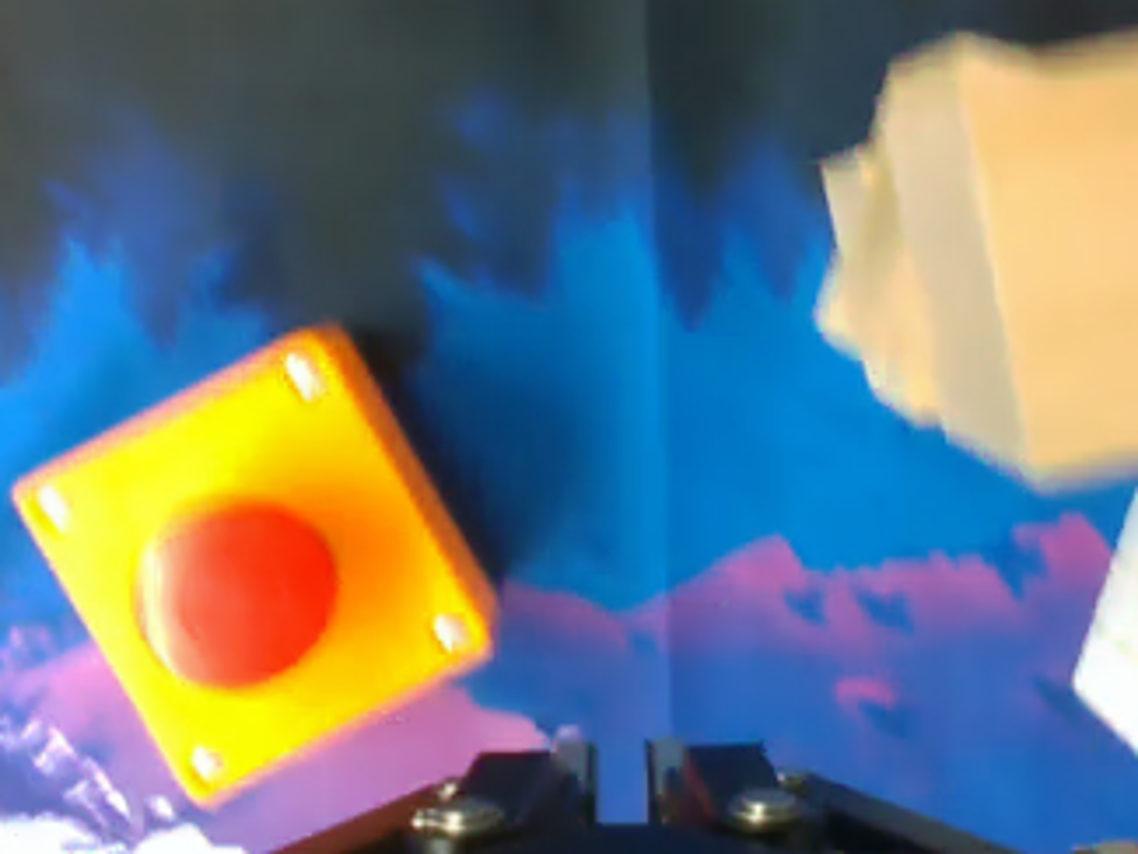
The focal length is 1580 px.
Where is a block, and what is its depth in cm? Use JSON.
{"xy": [239, 526], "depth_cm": 31.0}
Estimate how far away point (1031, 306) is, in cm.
22.2
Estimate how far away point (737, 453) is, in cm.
39.9
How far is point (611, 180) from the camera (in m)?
0.393
